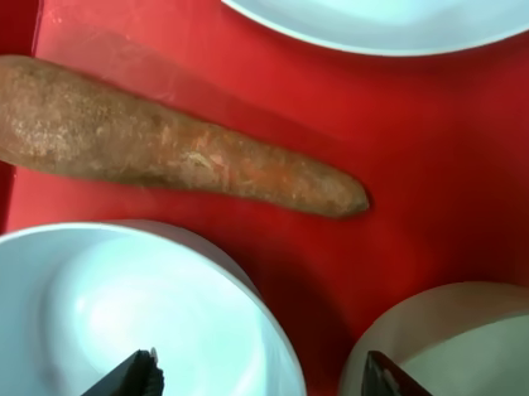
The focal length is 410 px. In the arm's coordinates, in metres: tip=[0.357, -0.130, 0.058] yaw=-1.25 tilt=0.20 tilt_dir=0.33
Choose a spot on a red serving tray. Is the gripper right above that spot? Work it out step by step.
Red serving tray: at (498, 139)
Where the gripper would land: (259, 271)
Offset right in the image ≈ 0.084 m
Offset up in the image ≈ 0.051 m
Image right, in the arm's axes = (cos(yaw), sin(yaw)) = (cos(-1.25), sin(-1.25)) = (0.315, -0.949)
Image up, in the arm's axes = (-sin(yaw), cos(yaw)) = (0.949, 0.315)
Move = offset right * image right + offset up * image up = 0.084 * (0.315, -0.949) + 0.051 * (0.949, 0.315) = (0.075, -0.064) m
Target = tip + move = (0.357, -0.130) + (0.075, -0.064) = (0.432, -0.194) m
Length of the move = sqrt(0.075^2 + (-0.064)^2) = 0.099 m
Lined up (within 0.02 m)? 0.099 >= 0.02, so no
